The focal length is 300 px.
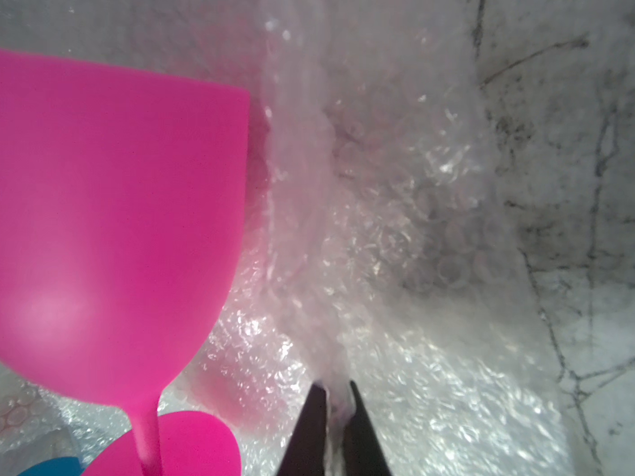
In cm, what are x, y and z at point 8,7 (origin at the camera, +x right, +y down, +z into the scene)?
(-17.9, -12.5, 18.2)

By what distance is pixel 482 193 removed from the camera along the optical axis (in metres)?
0.091

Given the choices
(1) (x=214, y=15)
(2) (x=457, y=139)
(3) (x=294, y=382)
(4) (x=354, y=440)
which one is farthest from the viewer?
(3) (x=294, y=382)

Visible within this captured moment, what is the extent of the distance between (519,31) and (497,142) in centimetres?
2.7

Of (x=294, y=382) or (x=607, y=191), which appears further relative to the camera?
(x=294, y=382)

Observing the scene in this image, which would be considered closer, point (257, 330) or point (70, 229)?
point (70, 229)

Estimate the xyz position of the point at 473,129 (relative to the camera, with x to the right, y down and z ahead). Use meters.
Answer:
(0.047, -0.031, 0.088)

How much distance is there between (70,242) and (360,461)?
0.260ft

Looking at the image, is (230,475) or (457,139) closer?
(457,139)

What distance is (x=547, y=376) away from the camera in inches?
3.72

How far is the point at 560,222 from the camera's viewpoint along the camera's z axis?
0.083 m

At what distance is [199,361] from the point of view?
0.176 metres

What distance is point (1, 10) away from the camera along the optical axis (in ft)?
0.610

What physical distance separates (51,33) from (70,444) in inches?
12.48

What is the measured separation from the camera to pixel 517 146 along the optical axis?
8.4 centimetres

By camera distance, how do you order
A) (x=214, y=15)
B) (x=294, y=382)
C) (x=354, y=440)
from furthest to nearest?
(x=294, y=382), (x=214, y=15), (x=354, y=440)

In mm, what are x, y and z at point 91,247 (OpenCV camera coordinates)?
(-53, 2, 74)

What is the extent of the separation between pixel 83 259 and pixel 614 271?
0.457 ft

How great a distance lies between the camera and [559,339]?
9.1 cm

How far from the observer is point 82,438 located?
0.917 ft

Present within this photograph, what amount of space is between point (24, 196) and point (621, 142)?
0.142 m

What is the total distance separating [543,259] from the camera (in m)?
0.087

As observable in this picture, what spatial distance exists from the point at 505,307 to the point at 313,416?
2.70 inches
